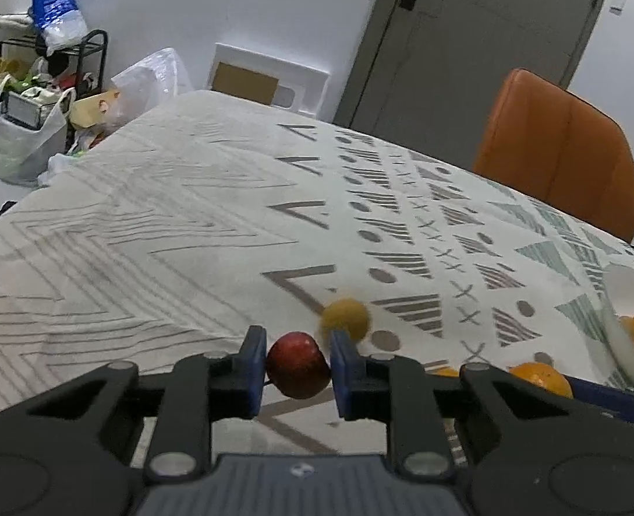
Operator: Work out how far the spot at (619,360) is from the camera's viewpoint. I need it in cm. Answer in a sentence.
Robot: From the lens, the spot at (619,360) is about 27.6 centimeters away.
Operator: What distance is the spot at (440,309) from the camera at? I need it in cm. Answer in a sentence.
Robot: In camera coordinates, the spot at (440,309) has a depth of 26.6 centimeters.
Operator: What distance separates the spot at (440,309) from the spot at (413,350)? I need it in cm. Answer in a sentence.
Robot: A straight line from the spot at (440,309) to the spot at (413,350) would be 4.0 centimeters long.
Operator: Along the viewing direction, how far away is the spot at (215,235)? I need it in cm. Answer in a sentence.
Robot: The distance from the camera to the spot at (215,235) is 25.6 centimeters.
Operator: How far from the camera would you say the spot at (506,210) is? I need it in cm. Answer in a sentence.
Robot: Looking through the camera, the spot at (506,210) is about 44.6 centimeters away.
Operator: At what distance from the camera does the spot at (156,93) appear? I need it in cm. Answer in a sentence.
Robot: The z-distance from the camera to the spot at (156,93) is 137.2 centimeters.
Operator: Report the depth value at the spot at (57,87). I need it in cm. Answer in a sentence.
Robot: From where the picture was taken, the spot at (57,87) is about 127.1 centimeters away.
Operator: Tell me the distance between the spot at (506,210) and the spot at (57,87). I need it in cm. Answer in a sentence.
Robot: The distance from the spot at (506,210) to the spot at (57,87) is 151.8 centimeters.
